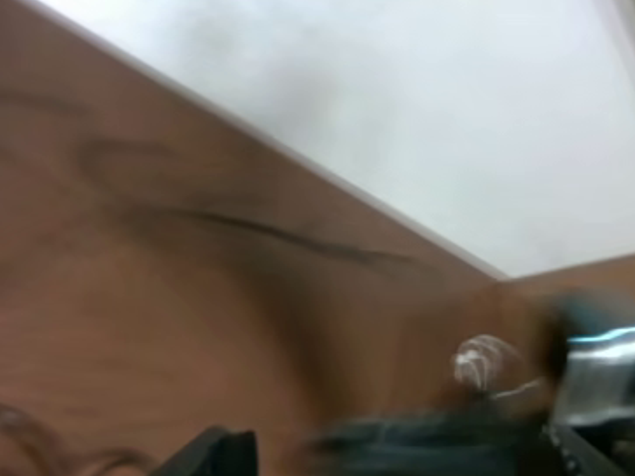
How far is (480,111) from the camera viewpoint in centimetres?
56.0

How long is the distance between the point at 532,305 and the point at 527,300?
1.5cm

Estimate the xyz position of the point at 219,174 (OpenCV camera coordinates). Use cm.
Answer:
(-9.1, -6.1, 56.5)

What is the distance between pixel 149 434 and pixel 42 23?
32.3 centimetres

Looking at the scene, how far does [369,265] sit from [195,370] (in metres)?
0.295

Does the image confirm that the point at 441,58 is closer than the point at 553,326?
No

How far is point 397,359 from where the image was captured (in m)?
0.721

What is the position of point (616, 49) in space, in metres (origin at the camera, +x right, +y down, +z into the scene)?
(0.260, -0.164, 0.469)

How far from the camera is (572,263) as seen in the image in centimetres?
94.9

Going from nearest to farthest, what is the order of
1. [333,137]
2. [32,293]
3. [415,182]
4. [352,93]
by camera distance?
[32,293] < [352,93] < [333,137] < [415,182]

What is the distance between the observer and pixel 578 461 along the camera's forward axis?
0.074 meters

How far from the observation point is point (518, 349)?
990 millimetres

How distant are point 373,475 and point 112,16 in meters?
0.413

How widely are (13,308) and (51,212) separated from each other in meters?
0.075

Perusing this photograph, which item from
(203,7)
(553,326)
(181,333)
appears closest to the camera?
(553,326)

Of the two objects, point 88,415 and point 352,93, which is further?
point 352,93

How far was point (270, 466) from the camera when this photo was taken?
52.7 cm

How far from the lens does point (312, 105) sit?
56.5cm

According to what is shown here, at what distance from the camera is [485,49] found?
48.0cm

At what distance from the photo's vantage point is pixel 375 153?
2.113 feet

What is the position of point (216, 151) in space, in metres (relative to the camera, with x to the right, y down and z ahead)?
(-0.095, -0.083, 0.567)

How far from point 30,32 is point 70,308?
208 mm

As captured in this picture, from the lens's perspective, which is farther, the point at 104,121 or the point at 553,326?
the point at 104,121
